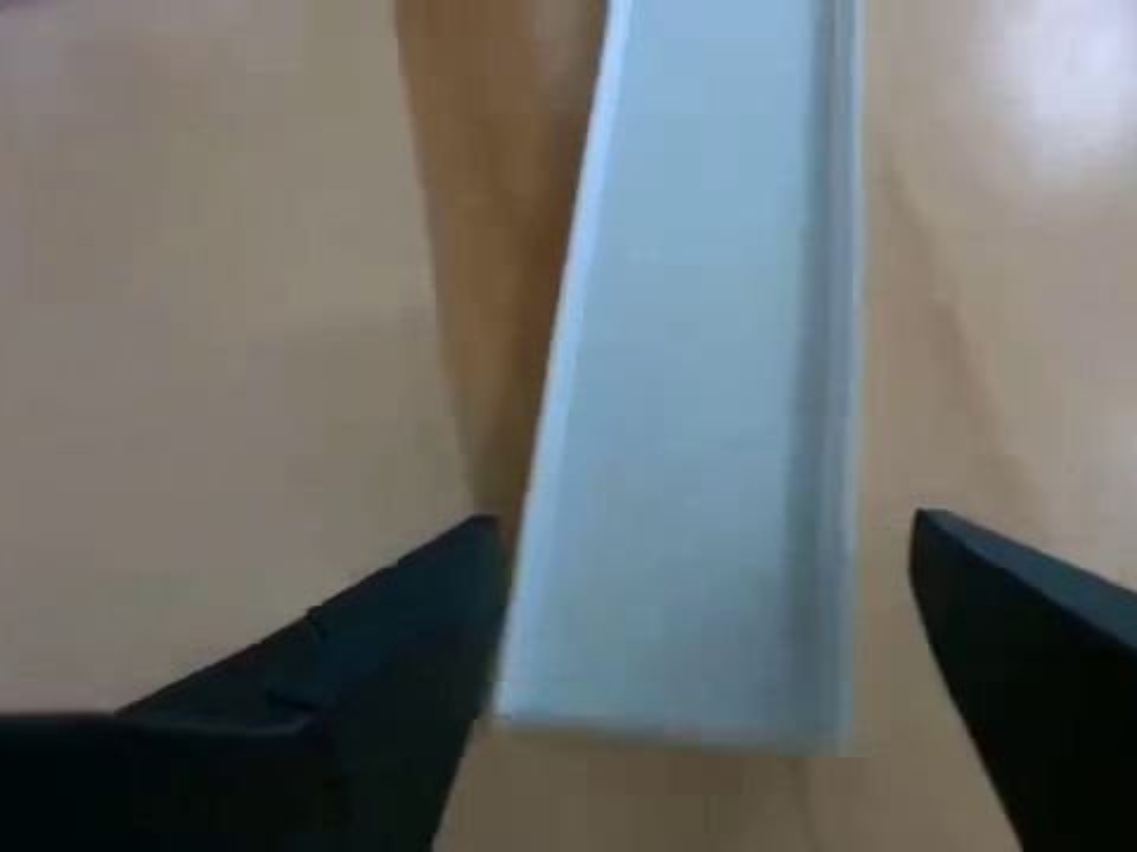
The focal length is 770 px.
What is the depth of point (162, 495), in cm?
11.8
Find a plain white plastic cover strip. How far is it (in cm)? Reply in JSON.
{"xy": [681, 602], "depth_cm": 12.3}
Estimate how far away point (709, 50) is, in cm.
15.6
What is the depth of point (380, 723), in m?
0.07
